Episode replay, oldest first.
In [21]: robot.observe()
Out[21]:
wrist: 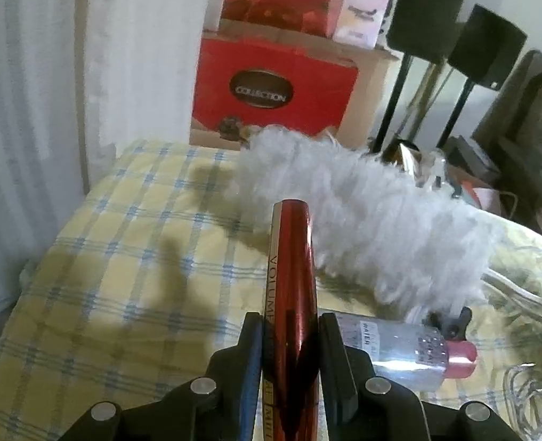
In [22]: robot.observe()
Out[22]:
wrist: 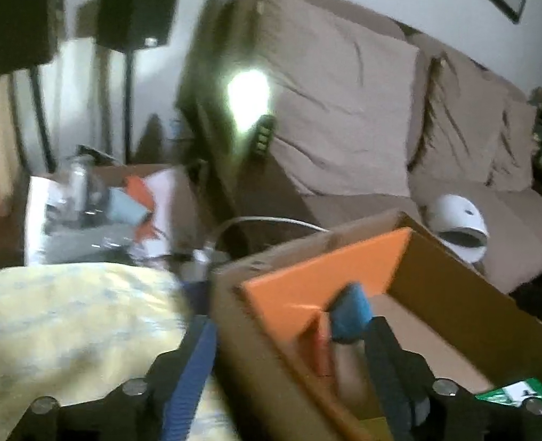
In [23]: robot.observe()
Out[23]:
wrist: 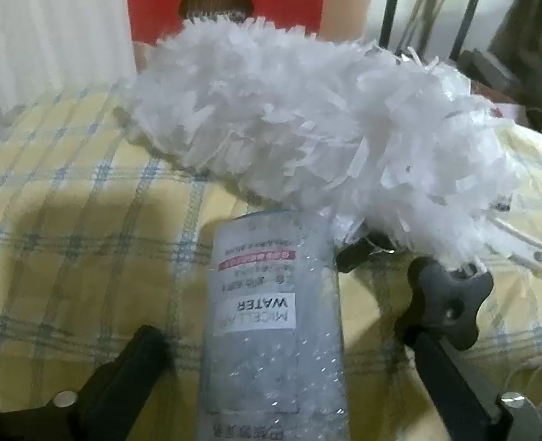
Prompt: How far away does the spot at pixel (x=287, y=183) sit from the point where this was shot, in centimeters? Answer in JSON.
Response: {"answer_cm": 13.2}

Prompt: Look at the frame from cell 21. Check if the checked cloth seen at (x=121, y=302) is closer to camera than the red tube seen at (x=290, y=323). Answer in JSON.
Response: {"answer": false}

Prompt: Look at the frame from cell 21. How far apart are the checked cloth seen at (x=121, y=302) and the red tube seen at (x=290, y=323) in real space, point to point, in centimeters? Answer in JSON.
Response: {"answer_cm": 13.5}

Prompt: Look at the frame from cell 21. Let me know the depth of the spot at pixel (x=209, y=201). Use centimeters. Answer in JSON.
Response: {"answer_cm": 27.8}

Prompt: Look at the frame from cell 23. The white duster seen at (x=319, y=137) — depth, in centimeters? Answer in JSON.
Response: {"answer_cm": 11.8}

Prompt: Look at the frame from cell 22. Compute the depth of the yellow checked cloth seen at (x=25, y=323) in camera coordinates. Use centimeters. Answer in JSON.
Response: {"answer_cm": 22.0}

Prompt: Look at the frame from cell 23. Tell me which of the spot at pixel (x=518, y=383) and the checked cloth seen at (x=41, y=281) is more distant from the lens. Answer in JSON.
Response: {"answer": "checked cloth seen at (x=41, y=281)"}

